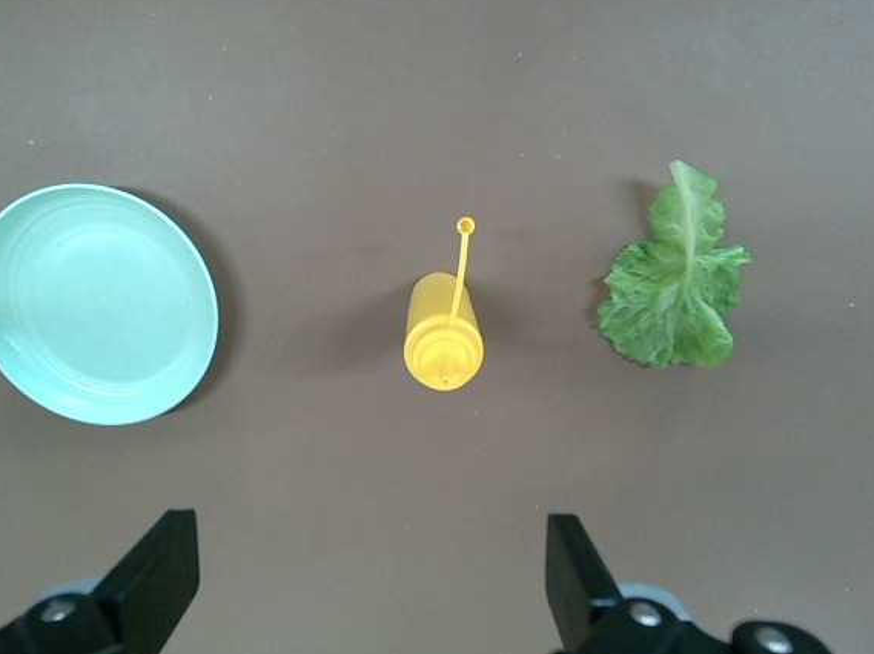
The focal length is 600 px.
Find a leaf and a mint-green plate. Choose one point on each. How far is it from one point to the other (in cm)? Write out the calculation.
Leaf: pixel (675, 284), depth ≈ 46.5 cm
Mint-green plate: pixel (94, 304), depth ≈ 49.0 cm
Difference in the image plane ≈ 47.0 cm
Depth difference = 49.0 - 46.5 = 2.5 cm
Straight-line distance = √(difference in the image plane² + depth difference²) = √(47.0² + 2.5²) = 47.1 cm
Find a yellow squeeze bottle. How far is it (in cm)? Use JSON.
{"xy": [441, 350], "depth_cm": 34.3}
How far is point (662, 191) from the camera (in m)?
0.451
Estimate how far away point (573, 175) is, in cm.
46.5
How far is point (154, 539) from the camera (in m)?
0.131
